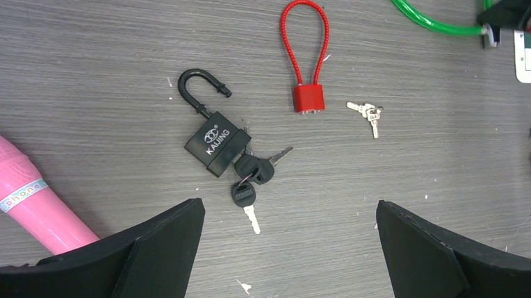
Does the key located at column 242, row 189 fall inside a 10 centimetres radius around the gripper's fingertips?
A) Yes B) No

B

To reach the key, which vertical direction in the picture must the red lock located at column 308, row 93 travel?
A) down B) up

A

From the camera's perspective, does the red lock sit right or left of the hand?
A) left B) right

B

